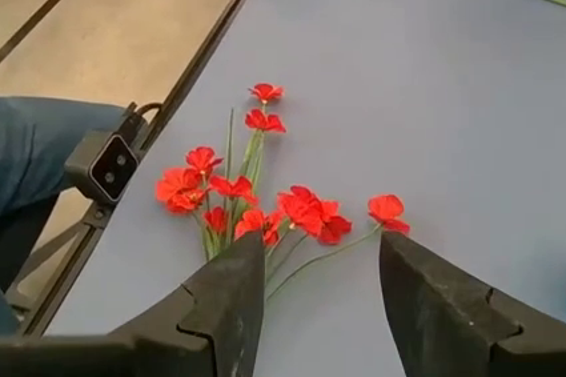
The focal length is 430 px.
[request] How far is the red bloom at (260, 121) from the fingertips along the camera's axes (x forward, y left, z up)? Express x, y, z in cm as the signed offset from the fingertips to it.
[reply] 25.3, 2.9, 6.5
